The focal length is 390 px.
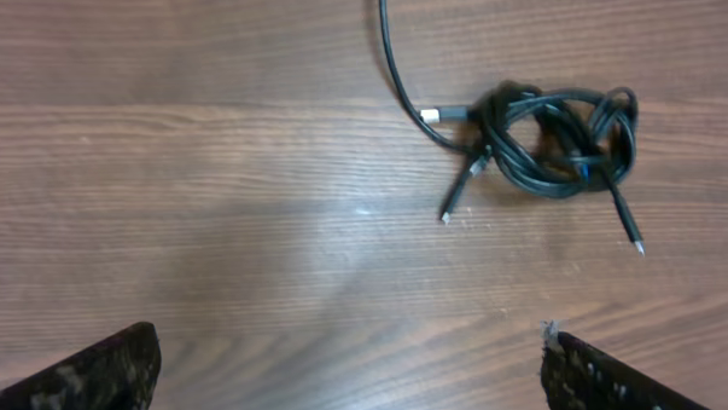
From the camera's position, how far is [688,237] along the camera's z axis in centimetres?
32.5

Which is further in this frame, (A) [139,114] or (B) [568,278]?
(B) [568,278]

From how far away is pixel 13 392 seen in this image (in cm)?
5.9

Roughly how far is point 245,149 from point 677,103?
355 mm

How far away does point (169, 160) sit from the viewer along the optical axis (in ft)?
0.87

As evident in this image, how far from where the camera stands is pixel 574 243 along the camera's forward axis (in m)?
0.31

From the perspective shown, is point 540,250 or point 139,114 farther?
point 540,250

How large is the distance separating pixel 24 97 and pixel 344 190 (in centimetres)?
22.2

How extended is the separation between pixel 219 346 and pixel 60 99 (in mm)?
197

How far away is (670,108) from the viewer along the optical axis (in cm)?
33.1

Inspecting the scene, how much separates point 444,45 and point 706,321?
310 millimetres

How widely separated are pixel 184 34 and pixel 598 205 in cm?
33.8

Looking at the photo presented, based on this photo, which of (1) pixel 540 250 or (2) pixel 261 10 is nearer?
(2) pixel 261 10

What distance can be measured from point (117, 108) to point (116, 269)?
10.9cm

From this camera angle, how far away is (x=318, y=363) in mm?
273

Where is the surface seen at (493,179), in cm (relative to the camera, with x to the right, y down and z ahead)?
(9.9, -1.9, 30.2)

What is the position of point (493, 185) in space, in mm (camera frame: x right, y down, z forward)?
(99, -15, 302)

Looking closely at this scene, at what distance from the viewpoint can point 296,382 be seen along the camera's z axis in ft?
0.89

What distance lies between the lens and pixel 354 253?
282mm

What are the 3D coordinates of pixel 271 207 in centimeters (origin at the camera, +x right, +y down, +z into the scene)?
(-6.5, 0.2, 27.5)

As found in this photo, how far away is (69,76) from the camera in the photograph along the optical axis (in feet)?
0.85
